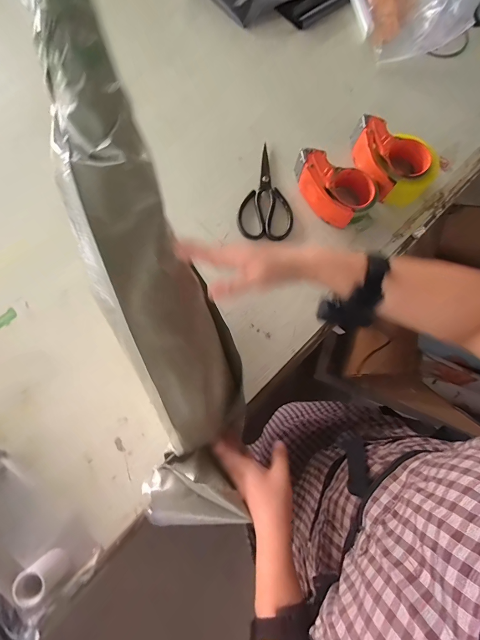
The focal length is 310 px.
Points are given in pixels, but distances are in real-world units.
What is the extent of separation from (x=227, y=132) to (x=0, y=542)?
2.626 feet

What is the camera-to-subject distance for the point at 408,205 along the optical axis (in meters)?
0.62

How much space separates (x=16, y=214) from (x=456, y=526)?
0.76 meters

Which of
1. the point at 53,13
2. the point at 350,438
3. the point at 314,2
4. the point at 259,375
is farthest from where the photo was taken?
the point at 314,2

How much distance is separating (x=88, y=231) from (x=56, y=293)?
0.25m

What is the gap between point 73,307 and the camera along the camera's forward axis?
0.55 meters

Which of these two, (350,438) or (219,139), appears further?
(219,139)

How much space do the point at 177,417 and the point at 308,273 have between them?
24.5cm

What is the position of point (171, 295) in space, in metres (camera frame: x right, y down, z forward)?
(-0.088, -0.032, 0.402)

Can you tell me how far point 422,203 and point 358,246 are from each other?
17.1 centimetres

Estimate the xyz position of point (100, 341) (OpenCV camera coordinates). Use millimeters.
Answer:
(-237, 37, 531)

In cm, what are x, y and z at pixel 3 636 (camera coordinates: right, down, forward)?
(-28.7, 38.4, 37.8)

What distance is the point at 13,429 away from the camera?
1.592ft

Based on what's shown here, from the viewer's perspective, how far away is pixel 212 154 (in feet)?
2.15

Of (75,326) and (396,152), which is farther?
(396,152)

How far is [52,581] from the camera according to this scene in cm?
39.8

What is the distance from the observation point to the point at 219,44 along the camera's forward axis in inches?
27.42

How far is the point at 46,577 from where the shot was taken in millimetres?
393

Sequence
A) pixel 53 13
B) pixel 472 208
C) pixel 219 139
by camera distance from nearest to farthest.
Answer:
pixel 53 13 → pixel 219 139 → pixel 472 208

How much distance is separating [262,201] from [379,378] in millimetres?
657

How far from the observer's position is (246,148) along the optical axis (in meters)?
0.64

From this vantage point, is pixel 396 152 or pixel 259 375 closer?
pixel 259 375

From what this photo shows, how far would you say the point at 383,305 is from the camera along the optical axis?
375mm
